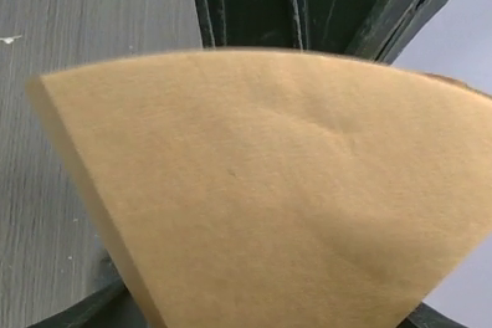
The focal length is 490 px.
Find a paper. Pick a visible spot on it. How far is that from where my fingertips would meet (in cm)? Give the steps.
Where the fingertips would meet: pixel (256, 286), depth ≈ 14.9 cm
Paper: pixel (281, 198), depth ≈ 9.1 cm
Ahead = object depth - fingertip depth = 9.1 - 14.9 = -5.8 cm
Right of the fingertips ≈ 0.6 cm
Down from the fingertips ≈ -2.4 cm
Total distance = √(ahead² + right² + down²) = √((-5.8)² + 0.6² + (-2.4)²) = 6.3 cm
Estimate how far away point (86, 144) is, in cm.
8.7
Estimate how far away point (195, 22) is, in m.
0.586
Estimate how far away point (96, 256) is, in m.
0.439
